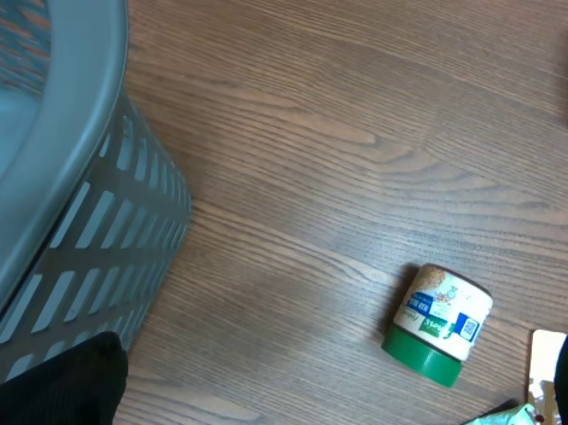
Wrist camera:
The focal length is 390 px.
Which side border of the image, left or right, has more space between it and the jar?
left

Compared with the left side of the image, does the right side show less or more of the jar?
more

